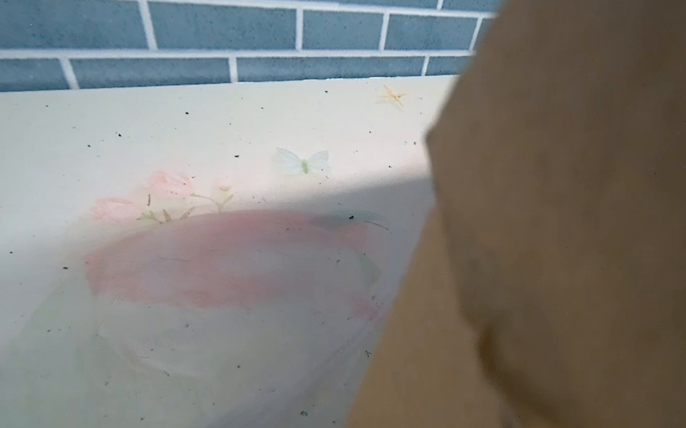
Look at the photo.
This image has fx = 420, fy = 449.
Prompt: What's the camera depth reading for the point at (218, 34)?
Response: Around 0.438 m.

Prompt: What's the camera depth reading for the point at (243, 113)?
Response: Around 0.397 m.

Prompt: What's the camera depth reading for the point at (175, 306)?
Response: Around 0.255 m.

Prompt: What's the camera depth reading for the point at (286, 300)?
Response: Around 0.263 m.

Prompt: What's the camera depth reading for the point at (172, 291)?
Response: Around 0.262 m.

Prompt: What's the camera depth reading for the point at (154, 190)?
Response: Around 0.321 m.

